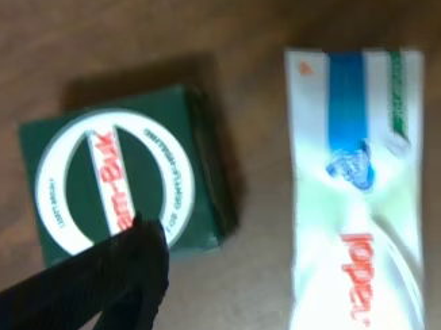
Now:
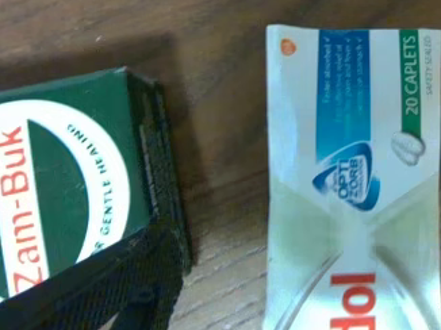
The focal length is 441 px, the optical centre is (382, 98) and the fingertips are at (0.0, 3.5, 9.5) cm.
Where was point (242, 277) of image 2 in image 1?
[275, 237]
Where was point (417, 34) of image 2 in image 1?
[401, 56]
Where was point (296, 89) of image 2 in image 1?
[312, 101]
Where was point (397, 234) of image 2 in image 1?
[389, 206]
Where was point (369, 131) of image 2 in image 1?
[367, 132]
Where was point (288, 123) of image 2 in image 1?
[307, 126]
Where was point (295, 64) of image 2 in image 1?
[311, 82]
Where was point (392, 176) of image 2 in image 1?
[385, 164]
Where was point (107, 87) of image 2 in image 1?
[170, 100]
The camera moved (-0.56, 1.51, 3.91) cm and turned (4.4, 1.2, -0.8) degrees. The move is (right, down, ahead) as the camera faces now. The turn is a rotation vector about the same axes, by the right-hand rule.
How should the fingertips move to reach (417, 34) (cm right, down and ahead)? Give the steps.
In image 1: (401, 56)
Lens distortion: small
Corrected for the turn = (401, 56) rotated by (-4.4, -1.2, 0.8) degrees = (392, 90)
Parallax in y = 90 − 34 = 56 px
Pixels from centre = 90 − 98 = -8 px
Depth = (focal length × move down − pixels from centre × move ahead) / parallax = (441 × 1.51 − (-8) × 3.91) / 56 = (665.91 − (-31.28)) / 56 = 697.19 / 56 = 12.4 cm
Right of the camera = (x − centre x) × depth / focal length = (417 − 382) × 12.4 / 441 = 1.0 cm
Down from the camera = (y − centre y) × depth / focal length = (34 − 98) × 12.4 / 441 = -1.8 cm
Offset = (right, down, depth) − fingertips = (1.0, -1.8, 12.4) − (0.0, 3.5, 9.5) = (1.0, -5.3, 2.9) cm
Between the fingers? no
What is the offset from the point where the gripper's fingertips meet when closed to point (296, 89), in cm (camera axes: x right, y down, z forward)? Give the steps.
In image 1: (312, 101)
Lens distortion: small
Corrected for the turn = (312, 101) rotated by (-4.4, -1.2, 0.8) degrees = (302, 134)
Parallax in y = 134 − 89 = 45 px
Pixels from centre = 134 − 98 = 36 px
Depth = (focal length × move down − pixels from centre × move ahead) / parallax = (441 × 1.51 − 36 × 3.91) / 45 = (665.91 − 140.76) / 45 = 525.15 / 45 = 11.7 cm
Right of the camera = (x − centre x) × depth / focal length = (296 − 382) × 11.7 / 441 = -2.3 cm
Down from the camera = (y − centre y) × depth / focal length = (89 − 98) × 11.7 / 441 = -0.2 cm
Offset = (right, down, depth) − fingertips = (-2.3, -0.2, 11.7) − (0.0, 3.5, 9.5) = (-2.3, -3.7, 2.2) cm
Between the fingers? no
